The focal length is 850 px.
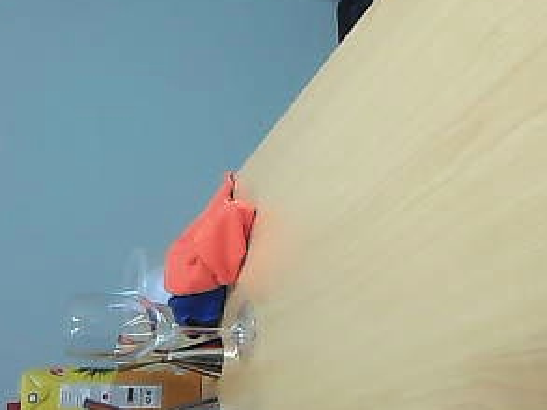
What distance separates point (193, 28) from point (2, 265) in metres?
0.849

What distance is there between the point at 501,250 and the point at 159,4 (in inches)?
78.86

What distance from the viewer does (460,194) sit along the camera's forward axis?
58.1cm

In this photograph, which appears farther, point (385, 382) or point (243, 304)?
point (243, 304)

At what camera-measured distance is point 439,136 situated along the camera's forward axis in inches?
24.22

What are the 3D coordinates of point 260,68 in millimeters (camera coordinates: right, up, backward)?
(-39, 401, -2461)

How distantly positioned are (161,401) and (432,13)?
0.682 m

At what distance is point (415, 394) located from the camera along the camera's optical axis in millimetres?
614

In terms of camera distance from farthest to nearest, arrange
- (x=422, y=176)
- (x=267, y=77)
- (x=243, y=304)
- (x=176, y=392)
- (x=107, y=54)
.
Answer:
(x=267, y=77), (x=107, y=54), (x=176, y=392), (x=243, y=304), (x=422, y=176)

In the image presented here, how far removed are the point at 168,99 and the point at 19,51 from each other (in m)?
0.396

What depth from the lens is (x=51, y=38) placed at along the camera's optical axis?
7.290 feet

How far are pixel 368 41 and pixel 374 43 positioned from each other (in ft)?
0.050

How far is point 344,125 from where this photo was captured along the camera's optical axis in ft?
2.600

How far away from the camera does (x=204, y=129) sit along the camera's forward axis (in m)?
2.323

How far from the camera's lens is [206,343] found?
1099 millimetres

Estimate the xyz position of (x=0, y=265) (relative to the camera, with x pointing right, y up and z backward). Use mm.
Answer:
(-621, -136, -2001)

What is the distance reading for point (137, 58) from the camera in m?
2.305

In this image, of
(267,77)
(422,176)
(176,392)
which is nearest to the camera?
(422,176)

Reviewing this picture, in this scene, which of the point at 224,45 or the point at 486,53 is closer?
the point at 486,53

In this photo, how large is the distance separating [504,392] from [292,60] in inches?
81.87

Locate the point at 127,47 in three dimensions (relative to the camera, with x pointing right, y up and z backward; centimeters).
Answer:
(-39.4, 42.8, -230.5)

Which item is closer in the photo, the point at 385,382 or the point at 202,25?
the point at 385,382

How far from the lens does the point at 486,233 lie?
54.6 centimetres
